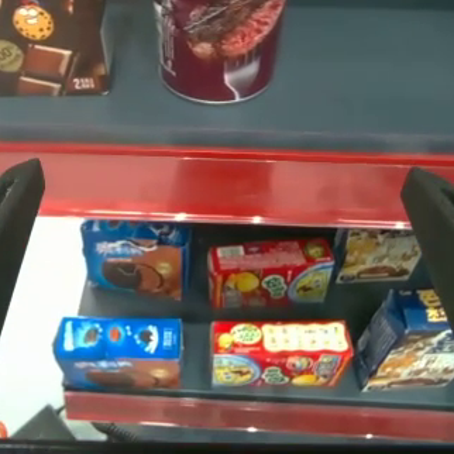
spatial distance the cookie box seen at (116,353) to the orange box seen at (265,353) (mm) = 160
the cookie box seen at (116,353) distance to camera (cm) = 49.5
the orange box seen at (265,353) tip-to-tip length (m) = 0.150
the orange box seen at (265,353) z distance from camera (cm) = 49.7
